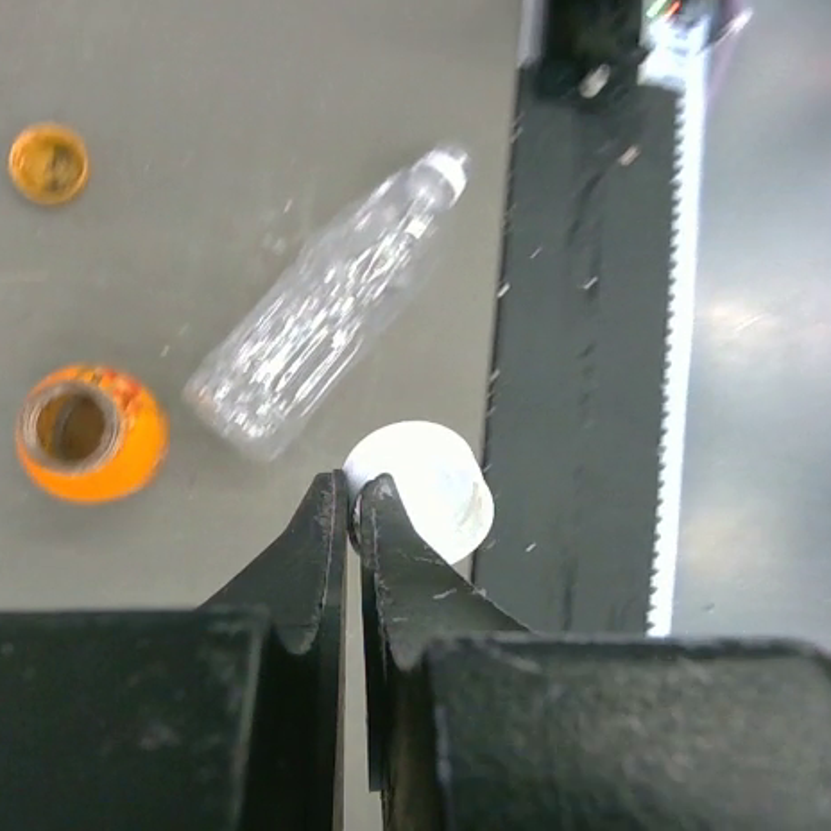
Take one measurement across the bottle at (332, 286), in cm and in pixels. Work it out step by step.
Real size ≈ 6.5 cm
Opposite edges: (299, 258), (384, 329)
Apparent size = √((384 − 299)² + (329 − 258)²) = 111 px
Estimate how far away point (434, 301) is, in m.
0.426
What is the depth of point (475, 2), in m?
0.449
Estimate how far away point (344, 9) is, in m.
0.433
